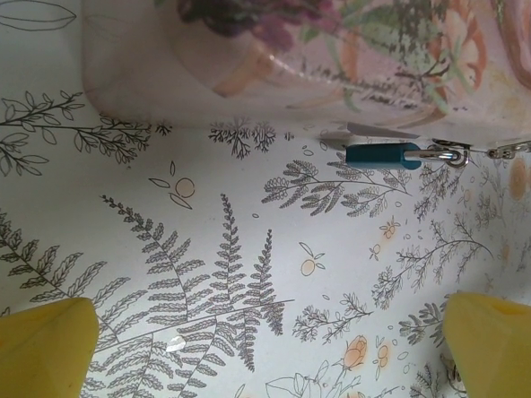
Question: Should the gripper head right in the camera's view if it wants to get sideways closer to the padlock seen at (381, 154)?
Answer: Yes.

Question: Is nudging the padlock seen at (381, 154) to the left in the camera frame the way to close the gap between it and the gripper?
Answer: Yes.

